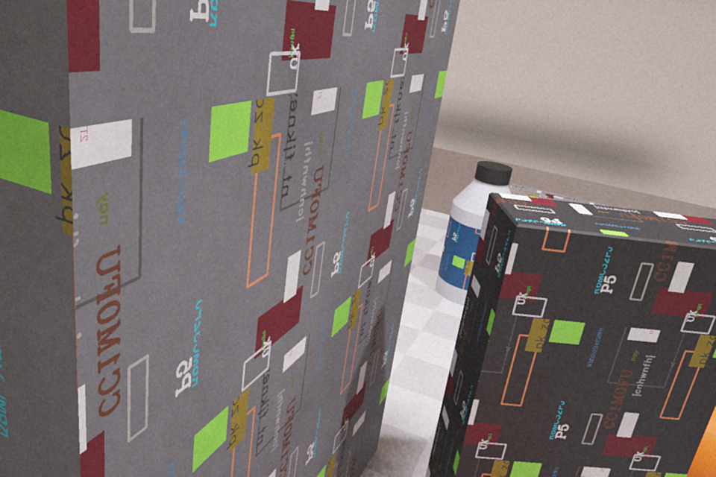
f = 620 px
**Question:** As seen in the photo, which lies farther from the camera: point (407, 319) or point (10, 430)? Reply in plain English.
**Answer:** Point (407, 319) is the farther one.

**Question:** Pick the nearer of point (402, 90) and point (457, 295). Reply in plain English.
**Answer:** Point (402, 90) is closer to the camera.

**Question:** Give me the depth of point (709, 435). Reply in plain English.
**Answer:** The camera is 12.3 in from point (709, 435).

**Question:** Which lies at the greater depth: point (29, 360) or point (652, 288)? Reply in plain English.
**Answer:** Point (652, 288).

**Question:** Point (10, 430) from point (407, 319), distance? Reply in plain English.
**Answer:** Close to 15.8 in.

